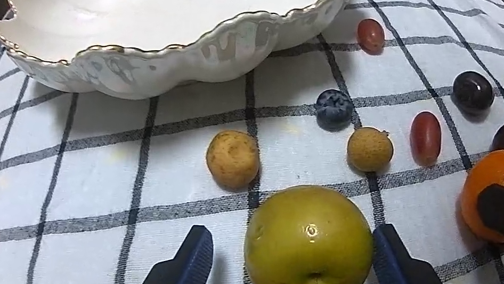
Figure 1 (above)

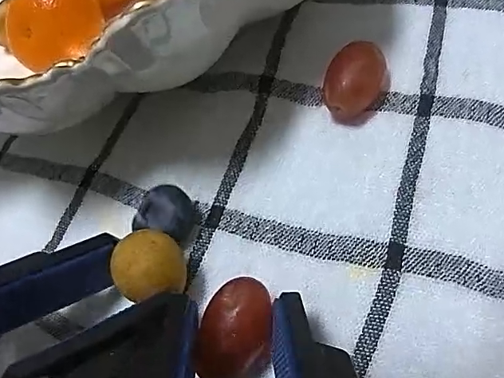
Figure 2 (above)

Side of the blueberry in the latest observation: left.
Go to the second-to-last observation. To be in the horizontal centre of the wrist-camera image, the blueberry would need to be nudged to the left.
